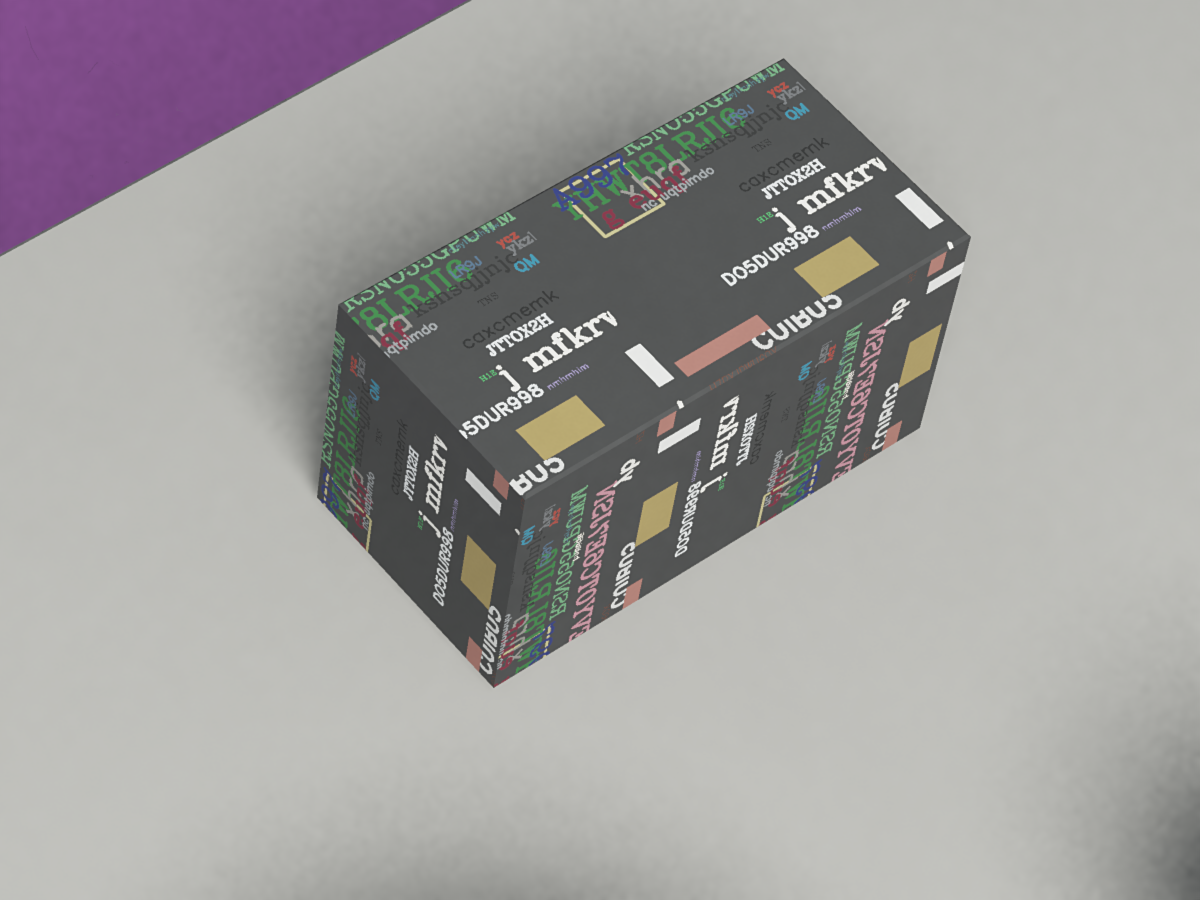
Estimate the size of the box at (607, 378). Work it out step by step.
Real size ≈ 14.9 cm
Endpoints: (352, 535), (919, 188)
Size in pixels = √((919 - 352)² + (535 - 188)²) = 665 px
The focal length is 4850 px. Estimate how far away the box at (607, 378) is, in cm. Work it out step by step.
Distance from the camera = focal length · real size / size in pixels = 4850 · 14.9 / 665 = 108.7 cm
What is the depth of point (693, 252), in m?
1.064
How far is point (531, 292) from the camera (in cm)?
105.2
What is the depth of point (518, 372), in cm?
103.8
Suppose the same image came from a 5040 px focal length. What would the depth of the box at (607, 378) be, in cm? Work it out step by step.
Distance from the camera = focal length · real size / size in pixels = 5040 · 14.9 / 665 = 112.9 cm
